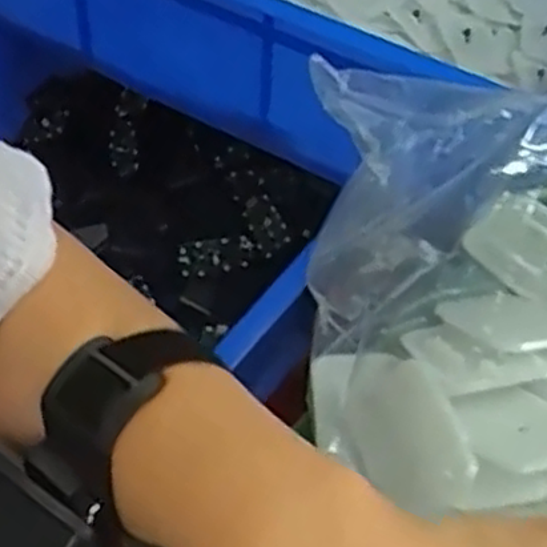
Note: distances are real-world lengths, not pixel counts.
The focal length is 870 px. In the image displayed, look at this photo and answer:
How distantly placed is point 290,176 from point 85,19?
208 mm

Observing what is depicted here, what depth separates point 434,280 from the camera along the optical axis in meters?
0.432

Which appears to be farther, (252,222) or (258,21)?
(252,222)

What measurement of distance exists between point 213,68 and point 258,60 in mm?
46

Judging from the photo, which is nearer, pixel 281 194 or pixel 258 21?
pixel 258 21

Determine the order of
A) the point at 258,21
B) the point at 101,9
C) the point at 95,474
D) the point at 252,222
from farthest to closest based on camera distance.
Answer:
the point at 252,222
the point at 101,9
the point at 258,21
the point at 95,474

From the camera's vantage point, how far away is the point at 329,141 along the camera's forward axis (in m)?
0.608

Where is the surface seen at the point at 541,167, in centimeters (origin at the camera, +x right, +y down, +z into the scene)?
(10.5, -4.3, 35.3)

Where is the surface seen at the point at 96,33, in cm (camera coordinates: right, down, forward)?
(-14.1, -19.0, 66.8)

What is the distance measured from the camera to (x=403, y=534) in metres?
0.253

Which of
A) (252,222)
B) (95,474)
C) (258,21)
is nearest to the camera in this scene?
(95,474)

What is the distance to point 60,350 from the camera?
307mm

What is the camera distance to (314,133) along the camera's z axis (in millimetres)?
613

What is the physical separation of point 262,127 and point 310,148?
0.042 m

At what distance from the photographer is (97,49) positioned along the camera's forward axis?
677 mm

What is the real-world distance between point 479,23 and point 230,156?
0.745 feet

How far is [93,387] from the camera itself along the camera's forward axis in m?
0.286

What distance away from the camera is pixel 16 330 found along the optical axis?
31.0 cm

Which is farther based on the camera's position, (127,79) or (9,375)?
(127,79)

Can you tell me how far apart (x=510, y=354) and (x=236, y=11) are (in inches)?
12.71

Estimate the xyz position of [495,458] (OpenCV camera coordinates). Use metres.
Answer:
(0.079, 0.066, 0.324)

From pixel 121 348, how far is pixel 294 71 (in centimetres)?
33.8

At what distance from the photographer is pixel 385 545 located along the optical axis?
0.248 meters
